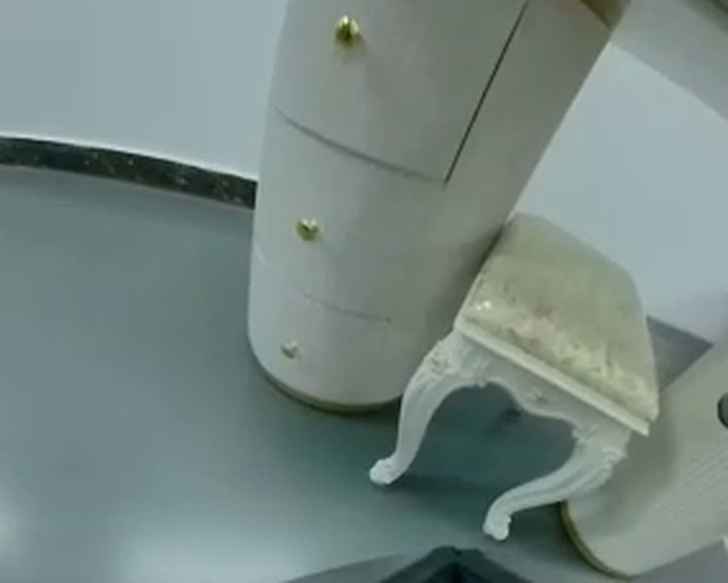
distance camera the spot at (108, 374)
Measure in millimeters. Around 671 mm
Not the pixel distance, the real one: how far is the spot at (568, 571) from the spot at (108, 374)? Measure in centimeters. Around 91.9 cm
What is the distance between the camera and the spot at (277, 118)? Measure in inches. Around 18.3 in
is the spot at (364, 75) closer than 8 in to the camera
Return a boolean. False
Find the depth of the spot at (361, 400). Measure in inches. Around 26.5 in
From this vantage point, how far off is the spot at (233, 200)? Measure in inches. Around 45.8 in
